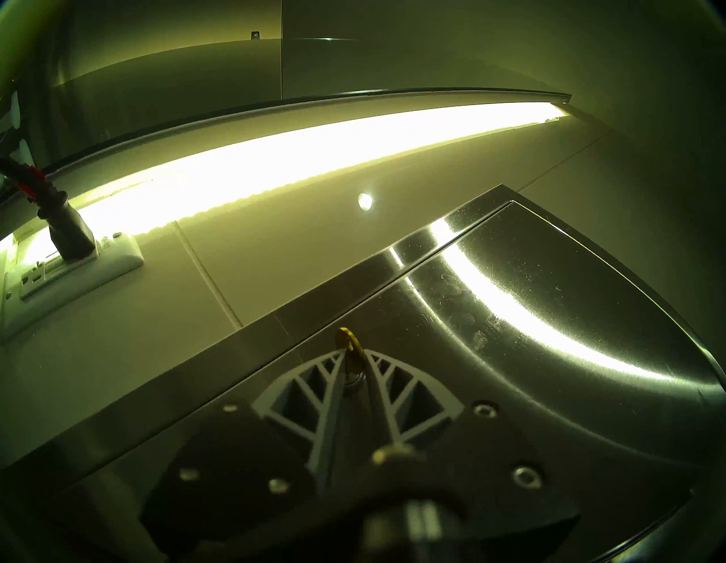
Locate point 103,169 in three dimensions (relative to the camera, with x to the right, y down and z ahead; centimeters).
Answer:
(-18.3, -7.8, 16.5)

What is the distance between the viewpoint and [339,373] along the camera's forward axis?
0.337ft

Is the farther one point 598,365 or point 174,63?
point 174,63

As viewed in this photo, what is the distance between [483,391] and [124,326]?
19.7 centimetres

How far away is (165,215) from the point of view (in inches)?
7.96

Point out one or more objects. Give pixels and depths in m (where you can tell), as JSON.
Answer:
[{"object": "long flat door", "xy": [550, 394], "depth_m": 0.136}, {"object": "key", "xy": [349, 348]}]

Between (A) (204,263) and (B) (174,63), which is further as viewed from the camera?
(B) (174,63)

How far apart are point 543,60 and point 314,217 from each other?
149.8cm

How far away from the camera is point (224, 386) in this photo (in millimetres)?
122

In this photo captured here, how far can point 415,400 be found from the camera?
8.8 cm

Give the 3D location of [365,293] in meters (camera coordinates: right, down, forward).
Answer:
(0.004, 0.009, 0.170)

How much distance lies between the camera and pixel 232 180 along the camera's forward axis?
0.794 feet

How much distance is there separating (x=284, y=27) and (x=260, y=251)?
3.323 feet

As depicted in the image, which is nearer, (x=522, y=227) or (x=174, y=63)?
(x=522, y=227)

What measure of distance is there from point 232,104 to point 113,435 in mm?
251

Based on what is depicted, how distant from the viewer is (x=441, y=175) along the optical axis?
0.299 metres

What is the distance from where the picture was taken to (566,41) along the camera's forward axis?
2.898ft

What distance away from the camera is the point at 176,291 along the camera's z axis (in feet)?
0.516
